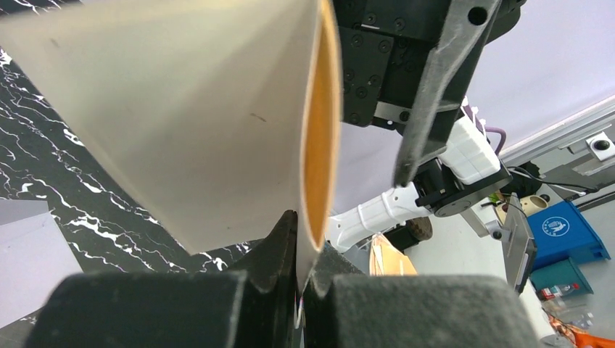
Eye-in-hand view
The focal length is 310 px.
| the envelope at pixel (21, 268) range from camera (meters) | 0.364 |
| sensor-to-pixel (55, 143) distance (meters) | 0.463 |
| camera-to-pixel (38, 103) distance (meters) | 0.474 |
| depth of pixel (598, 243) (meters) | 2.034 |
| depth of pixel (362, 56) (meters) | 0.172 |
| distant one of pixel (45, 295), pixel (587, 218) | pixel (587, 218) |
| range the envelope at pixel (21, 268) to pixel (598, 243) (meters) | 2.844 |
| viewer distance to pixel (527, 140) (meters) | 0.745 |
